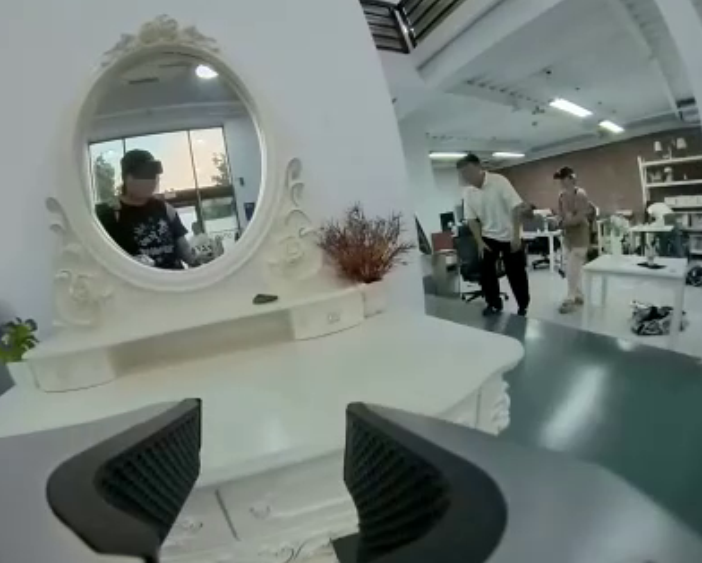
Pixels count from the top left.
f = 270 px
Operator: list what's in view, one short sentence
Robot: A white vanity with an oval mirror, a reddish dried plant, a green plant, people, tables, an office chair, shelves and the gripper's two black fingers.
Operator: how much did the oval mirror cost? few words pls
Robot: Can't tell from the photo.
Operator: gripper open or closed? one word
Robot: Open
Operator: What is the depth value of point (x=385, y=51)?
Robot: 2410 mm
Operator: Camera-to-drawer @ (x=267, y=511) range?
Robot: 258 mm
